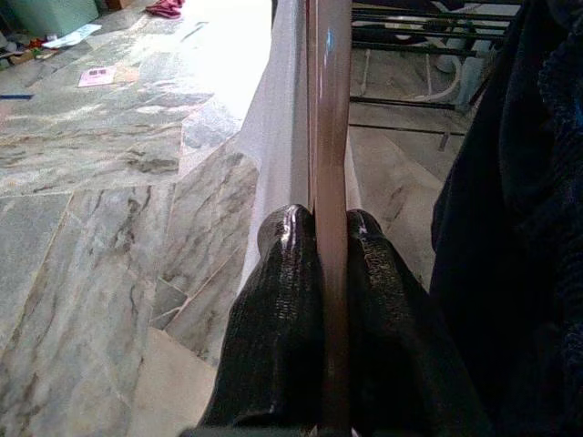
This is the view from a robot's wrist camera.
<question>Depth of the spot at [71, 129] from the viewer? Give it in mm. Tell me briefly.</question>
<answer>Its depth is about 1257 millimetres.</answer>
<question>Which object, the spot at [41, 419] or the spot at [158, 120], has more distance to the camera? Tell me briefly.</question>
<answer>The farther one is the spot at [158, 120].</answer>
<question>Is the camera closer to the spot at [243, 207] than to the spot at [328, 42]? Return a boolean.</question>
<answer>false</answer>
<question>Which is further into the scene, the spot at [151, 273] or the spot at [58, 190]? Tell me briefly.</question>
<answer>Looks like the spot at [58, 190].</answer>
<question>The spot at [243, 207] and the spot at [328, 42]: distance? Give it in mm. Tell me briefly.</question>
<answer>~955 millimetres</answer>
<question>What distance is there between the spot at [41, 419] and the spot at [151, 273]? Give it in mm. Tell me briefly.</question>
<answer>Estimated: 342 millimetres.</answer>
